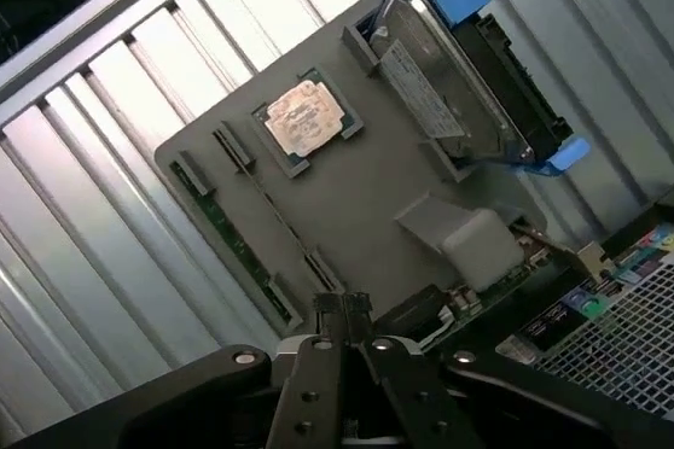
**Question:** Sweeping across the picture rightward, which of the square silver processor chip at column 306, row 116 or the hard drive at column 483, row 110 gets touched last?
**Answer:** the hard drive

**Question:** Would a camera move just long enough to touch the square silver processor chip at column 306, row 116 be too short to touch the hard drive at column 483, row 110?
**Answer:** no

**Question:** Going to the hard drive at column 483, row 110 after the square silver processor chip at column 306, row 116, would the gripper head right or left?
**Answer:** right

